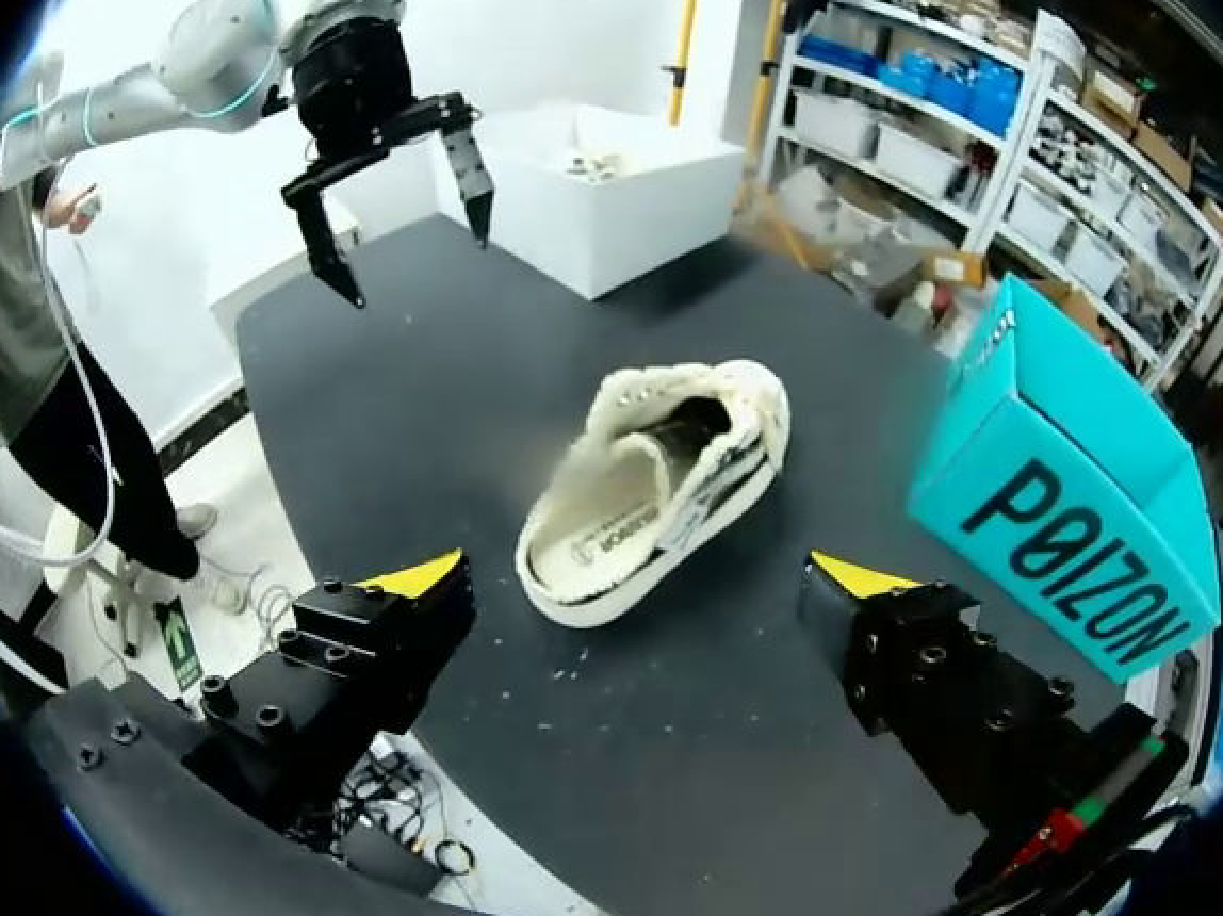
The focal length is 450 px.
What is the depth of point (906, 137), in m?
1.54
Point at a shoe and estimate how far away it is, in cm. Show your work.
Location: (657, 486)
Edges: (588, 410), (701, 546)
Size in pixels = √((701 − 588)² + (546 − 410)²) = 177 px
Physical size ≈ 11.5 cm
Depth = focal length × physical size ÷ size in pixels = 450 × 11.5 ÷ 177 = 29.2 cm
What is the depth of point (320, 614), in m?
0.06
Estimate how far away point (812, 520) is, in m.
0.33
